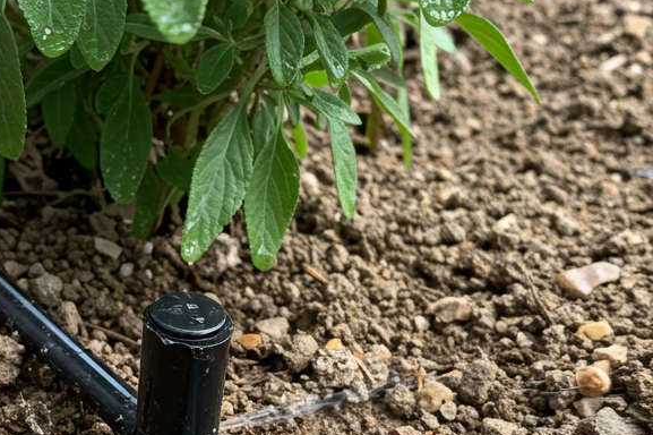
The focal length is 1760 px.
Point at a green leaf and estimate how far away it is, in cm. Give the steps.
Position in the image: (218, 182)
Opposite edges: (191, 262), (243, 102)
Size in the image = √((243 - 191)² + (262 - 102)²) = 168 px
Real size ≈ 4.3 cm
Depth = focal length · real size / size in the image = 1760 · 4.3 / 168 = 45.0 cm
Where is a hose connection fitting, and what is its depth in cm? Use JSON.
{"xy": [178, 387], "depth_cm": 44.5}
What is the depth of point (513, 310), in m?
0.55
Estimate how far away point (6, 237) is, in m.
0.55
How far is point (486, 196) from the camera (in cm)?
59.6
